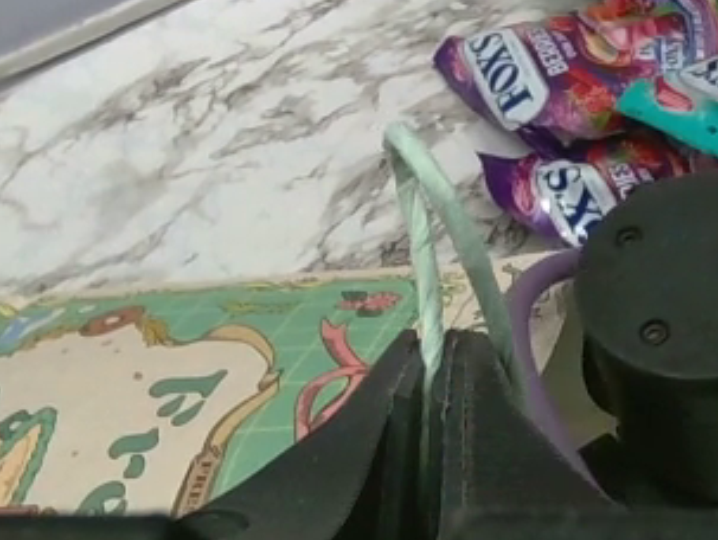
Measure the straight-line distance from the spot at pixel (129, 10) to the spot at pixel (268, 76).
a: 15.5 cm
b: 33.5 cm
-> a
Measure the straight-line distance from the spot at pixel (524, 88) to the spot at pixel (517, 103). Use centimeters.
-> 0.9 cm.
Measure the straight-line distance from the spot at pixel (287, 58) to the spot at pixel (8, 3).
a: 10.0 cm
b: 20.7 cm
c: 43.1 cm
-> b
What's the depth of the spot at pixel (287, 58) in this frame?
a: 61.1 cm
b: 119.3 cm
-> a
